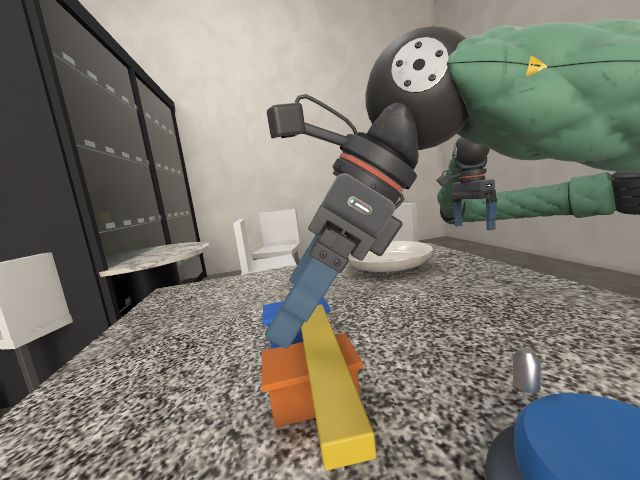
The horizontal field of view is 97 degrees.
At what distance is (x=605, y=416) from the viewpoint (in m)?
0.207

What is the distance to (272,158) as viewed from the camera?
4201mm

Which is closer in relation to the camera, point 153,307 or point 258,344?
point 258,344

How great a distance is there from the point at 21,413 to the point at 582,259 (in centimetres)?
388.6

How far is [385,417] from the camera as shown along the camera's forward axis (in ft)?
0.999

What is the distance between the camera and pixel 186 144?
395.3 cm

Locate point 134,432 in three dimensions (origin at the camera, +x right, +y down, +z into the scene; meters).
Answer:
(-0.216, 0.224, 0.328)

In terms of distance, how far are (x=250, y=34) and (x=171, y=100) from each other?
4.703ft

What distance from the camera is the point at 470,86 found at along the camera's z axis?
0.599ft

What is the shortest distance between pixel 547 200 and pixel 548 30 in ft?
3.292

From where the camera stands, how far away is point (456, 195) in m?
0.821

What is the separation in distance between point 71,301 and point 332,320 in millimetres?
1870

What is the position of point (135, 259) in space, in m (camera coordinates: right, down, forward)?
(-1.309, 0.138, 1.995)

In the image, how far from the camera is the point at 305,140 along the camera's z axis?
4.255 metres

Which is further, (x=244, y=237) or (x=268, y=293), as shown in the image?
(x=244, y=237)

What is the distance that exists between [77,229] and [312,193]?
3.127 meters

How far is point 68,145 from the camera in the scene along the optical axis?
1.567 meters

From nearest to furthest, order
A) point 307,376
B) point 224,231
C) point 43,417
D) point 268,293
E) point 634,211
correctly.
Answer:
point 307,376, point 43,417, point 268,293, point 634,211, point 224,231

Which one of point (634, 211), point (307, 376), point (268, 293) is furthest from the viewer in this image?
point (634, 211)

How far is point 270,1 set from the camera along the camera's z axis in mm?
3900

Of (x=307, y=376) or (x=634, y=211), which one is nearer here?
(x=307, y=376)

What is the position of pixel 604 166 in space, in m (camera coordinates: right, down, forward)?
(0.195, -0.050, 0.192)

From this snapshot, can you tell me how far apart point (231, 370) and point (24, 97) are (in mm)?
2005
